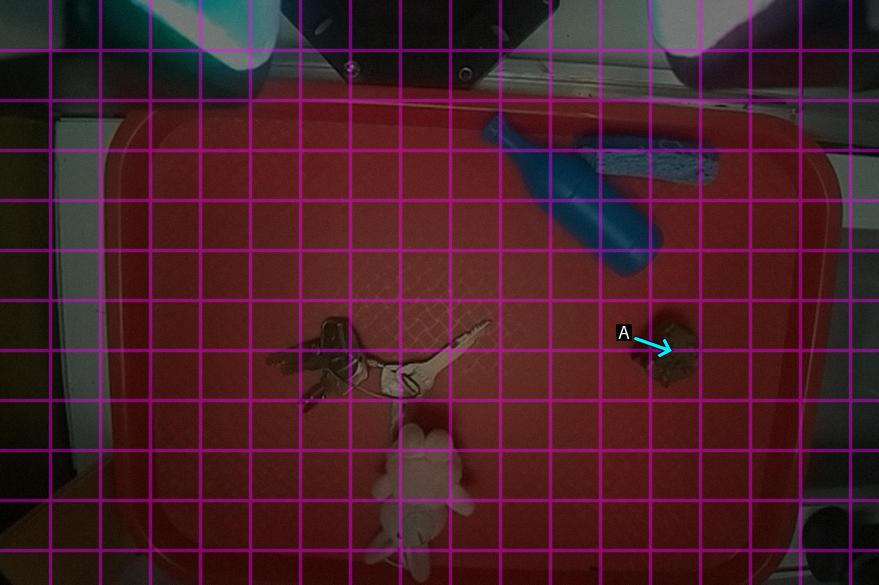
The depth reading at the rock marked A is eleven inches.
